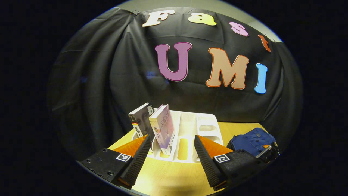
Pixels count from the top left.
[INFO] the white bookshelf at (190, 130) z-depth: 48 cm
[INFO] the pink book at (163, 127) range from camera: 32 cm
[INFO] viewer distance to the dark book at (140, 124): 30 cm
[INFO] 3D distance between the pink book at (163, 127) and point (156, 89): 43 cm
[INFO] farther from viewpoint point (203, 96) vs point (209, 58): Point (203, 96)
